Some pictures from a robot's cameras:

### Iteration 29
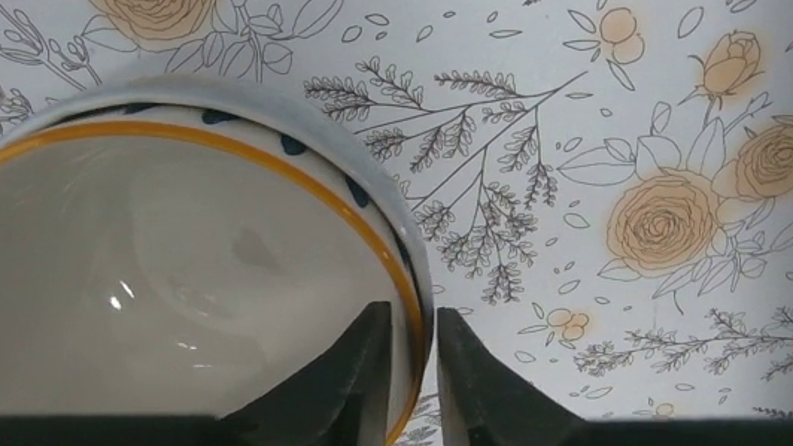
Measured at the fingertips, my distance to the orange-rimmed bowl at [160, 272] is 8 centimetres.

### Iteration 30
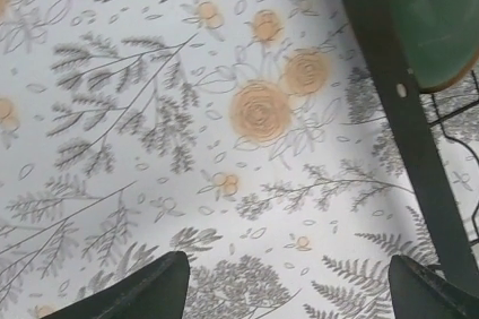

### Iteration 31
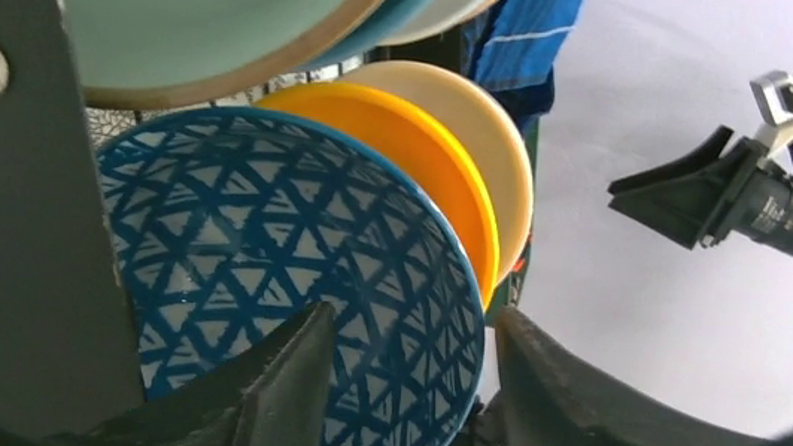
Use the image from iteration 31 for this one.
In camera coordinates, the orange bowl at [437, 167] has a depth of 19 centimetres.
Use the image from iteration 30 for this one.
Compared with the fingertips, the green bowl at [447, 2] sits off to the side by 8 centimetres to the right.
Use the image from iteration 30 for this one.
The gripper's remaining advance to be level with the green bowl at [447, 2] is 15 centimetres.
